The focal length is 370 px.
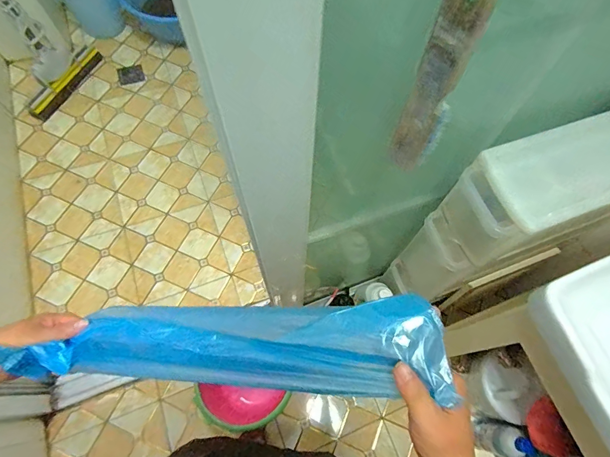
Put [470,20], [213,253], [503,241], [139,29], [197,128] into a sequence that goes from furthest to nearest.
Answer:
1. [139,29]
2. [197,128]
3. [213,253]
4. [503,241]
5. [470,20]

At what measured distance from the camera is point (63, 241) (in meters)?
1.40

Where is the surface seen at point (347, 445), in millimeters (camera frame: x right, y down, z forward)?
(133, 659, 1107)

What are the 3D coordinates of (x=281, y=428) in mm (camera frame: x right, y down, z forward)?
(-64, 593, 1098)

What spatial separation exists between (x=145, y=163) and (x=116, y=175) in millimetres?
117

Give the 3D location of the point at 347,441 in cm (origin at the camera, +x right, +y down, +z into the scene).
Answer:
(13.2, 65.1, 111.1)

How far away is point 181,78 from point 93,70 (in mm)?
428

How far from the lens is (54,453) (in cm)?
111.9

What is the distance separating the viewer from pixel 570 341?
44.3 centimetres

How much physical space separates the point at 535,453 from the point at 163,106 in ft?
5.59

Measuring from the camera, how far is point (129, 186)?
1486 millimetres

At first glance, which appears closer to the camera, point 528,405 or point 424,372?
point 424,372

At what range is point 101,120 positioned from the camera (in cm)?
160.2

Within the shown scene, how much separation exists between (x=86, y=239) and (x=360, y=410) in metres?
1.13

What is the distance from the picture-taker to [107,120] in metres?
1.61

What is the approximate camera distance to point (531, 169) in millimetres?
508

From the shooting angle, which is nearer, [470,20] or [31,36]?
[470,20]

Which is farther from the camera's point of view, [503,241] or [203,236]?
[203,236]

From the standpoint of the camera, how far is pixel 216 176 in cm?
148.0

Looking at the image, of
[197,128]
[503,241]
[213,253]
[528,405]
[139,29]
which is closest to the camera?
[503,241]

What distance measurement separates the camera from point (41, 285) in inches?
52.99

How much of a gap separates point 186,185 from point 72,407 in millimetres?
805

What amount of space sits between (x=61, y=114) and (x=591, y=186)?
1.92 metres
